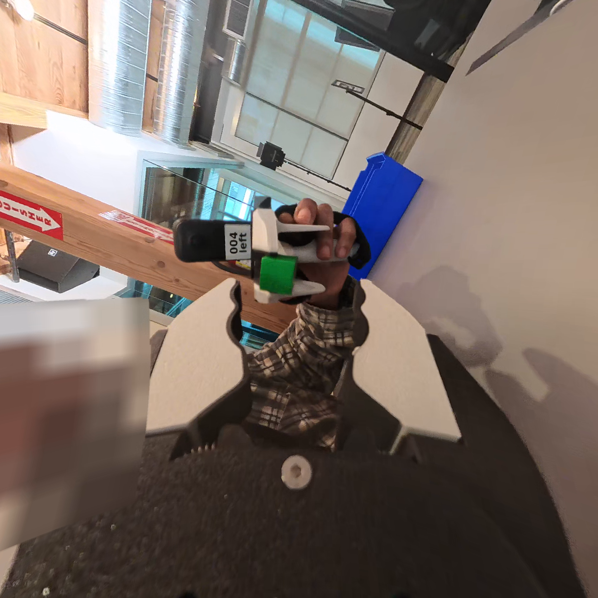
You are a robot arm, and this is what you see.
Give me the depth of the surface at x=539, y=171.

24.7 centimeters

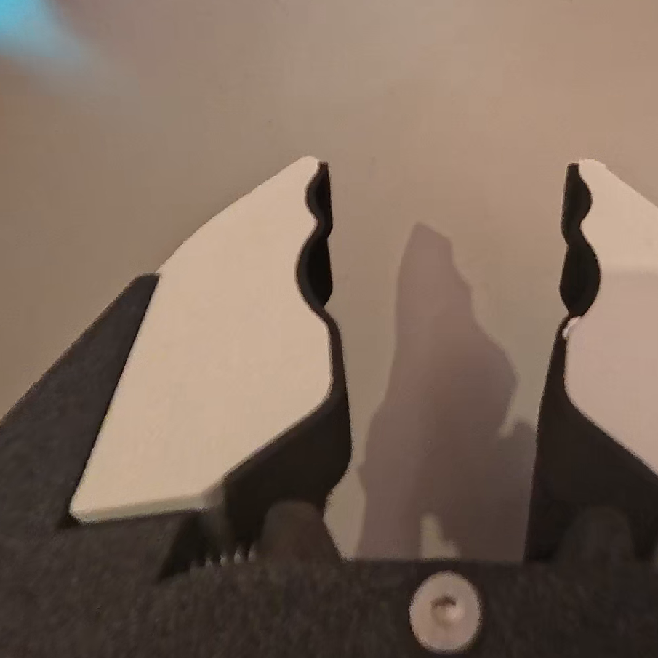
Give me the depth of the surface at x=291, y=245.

10.0 centimeters

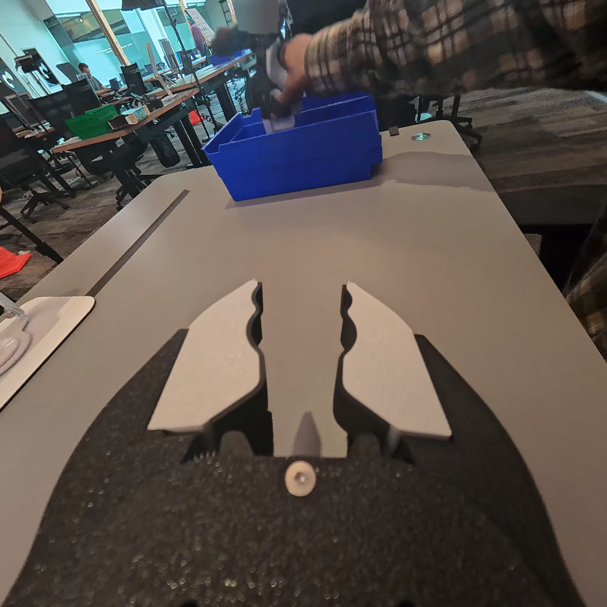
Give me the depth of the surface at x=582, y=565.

12.7 centimeters

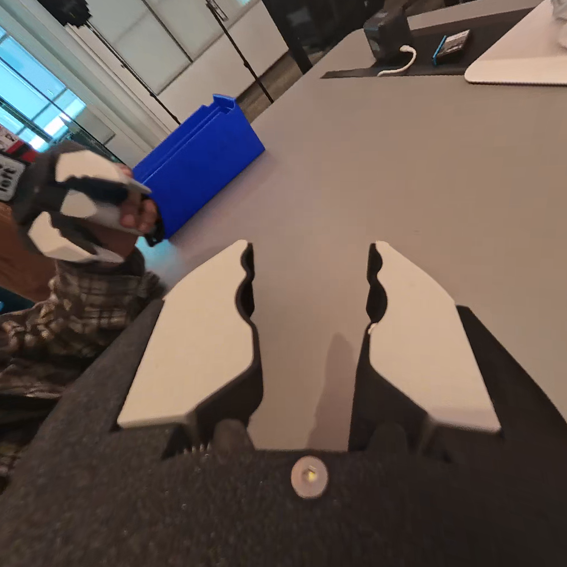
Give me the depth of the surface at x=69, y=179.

26.4 centimeters

